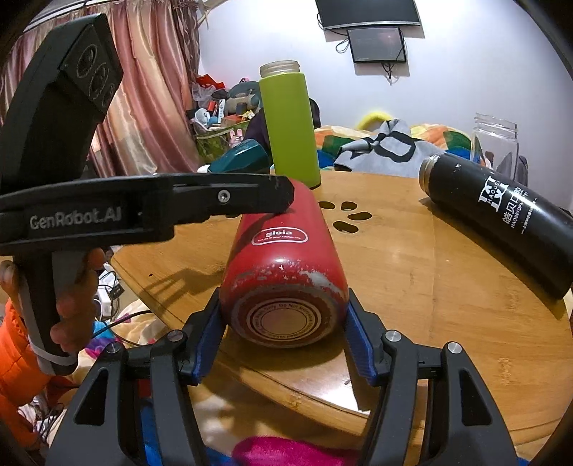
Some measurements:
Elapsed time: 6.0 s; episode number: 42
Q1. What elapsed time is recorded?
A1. The recorded elapsed time is 6.0 s.

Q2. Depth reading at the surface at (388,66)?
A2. 112.2 cm, roughly.

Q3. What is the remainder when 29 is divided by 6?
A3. The remainder is 5.

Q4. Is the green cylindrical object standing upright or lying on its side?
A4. The green cylindrical object is standing upright.

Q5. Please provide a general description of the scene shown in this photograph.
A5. A black gripper is positioned around a worn red cylindrical object at the edge of a wooden table. Other items on the table include a green cylinder, a black bottle with white lettering and a transparent jar. Behind the table are a pale wall, a curtain and a pile of assorted items.

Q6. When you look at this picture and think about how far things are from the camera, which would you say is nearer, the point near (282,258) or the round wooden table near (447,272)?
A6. It's the point near (282,258).

